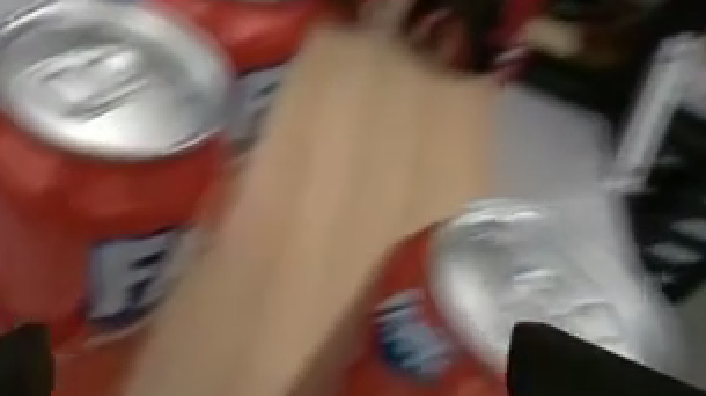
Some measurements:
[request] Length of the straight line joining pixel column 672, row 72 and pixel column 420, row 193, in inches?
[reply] 19.4 in.
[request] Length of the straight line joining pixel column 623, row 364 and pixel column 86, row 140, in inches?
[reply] 4.0 in.
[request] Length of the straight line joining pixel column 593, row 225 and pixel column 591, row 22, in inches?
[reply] 12.6 in.
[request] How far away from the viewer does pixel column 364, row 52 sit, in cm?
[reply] 44.5 cm.
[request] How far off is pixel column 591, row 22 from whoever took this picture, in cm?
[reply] 92.0 cm.
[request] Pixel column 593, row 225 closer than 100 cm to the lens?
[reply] Yes.
